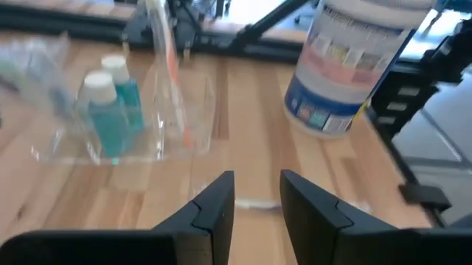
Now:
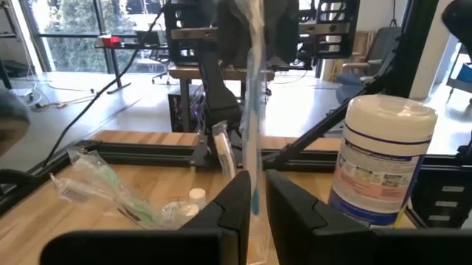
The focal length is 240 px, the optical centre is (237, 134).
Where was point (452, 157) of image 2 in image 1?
[417, 61]
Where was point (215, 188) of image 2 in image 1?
[155, 71]
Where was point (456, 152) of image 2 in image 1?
[422, 56]
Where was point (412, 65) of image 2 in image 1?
out of view
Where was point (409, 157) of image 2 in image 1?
[399, 30]
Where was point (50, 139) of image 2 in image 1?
out of view
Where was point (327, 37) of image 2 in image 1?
out of view
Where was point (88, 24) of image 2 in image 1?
out of view
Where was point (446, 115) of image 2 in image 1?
hidden
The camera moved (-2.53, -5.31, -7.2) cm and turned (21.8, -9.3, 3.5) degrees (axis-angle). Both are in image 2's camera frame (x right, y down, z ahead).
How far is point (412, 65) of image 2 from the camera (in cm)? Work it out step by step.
Match in image 1: out of view, so can't triangulate
Depth ≈ 43.3 cm
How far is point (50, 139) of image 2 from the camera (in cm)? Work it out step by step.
Match in image 1: out of view, so can't triangulate
Depth ≈ 253.2 cm
